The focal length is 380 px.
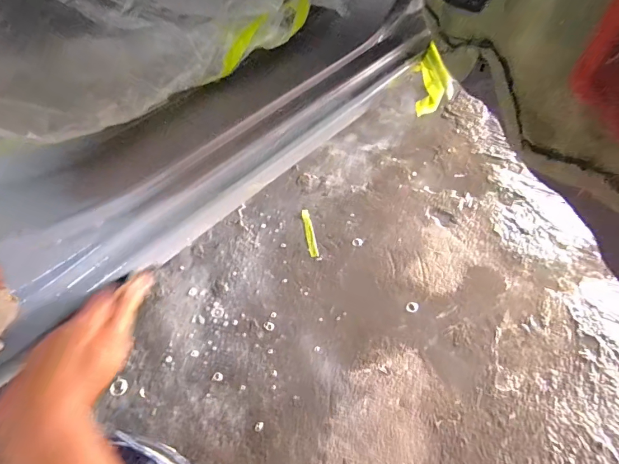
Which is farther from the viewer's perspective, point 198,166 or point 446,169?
point 446,169

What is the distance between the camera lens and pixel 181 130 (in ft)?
1.473

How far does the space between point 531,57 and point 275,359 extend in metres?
0.545

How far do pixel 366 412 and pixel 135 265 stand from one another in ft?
1.402

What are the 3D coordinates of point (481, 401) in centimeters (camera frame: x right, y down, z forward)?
(27.8, 27.4, 60.8)

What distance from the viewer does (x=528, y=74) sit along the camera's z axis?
0.329m

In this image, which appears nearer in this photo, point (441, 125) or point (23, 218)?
point (23, 218)

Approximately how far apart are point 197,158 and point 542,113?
32.9 cm

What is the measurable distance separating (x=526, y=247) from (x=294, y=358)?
1.728 feet

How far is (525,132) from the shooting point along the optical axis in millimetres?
337

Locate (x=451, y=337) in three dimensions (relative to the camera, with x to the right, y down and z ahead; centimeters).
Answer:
(25.3, 18.9, 66.9)

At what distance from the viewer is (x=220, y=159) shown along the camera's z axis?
0.419 metres

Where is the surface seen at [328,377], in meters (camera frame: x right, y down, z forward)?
(0.032, 0.242, 0.626)

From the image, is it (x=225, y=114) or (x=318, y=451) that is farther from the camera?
(x=318, y=451)

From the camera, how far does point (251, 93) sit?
1.628ft

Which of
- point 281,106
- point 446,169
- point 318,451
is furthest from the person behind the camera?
point 446,169

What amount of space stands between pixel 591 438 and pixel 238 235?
2.264 feet

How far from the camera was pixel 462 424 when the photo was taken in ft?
1.930

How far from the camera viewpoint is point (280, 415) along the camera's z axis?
0.591 metres

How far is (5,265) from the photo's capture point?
11.71 inches

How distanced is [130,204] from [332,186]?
1.834 ft

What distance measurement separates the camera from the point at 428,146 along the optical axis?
0.953m

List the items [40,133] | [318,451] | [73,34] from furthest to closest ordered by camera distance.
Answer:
[318,451]
[73,34]
[40,133]
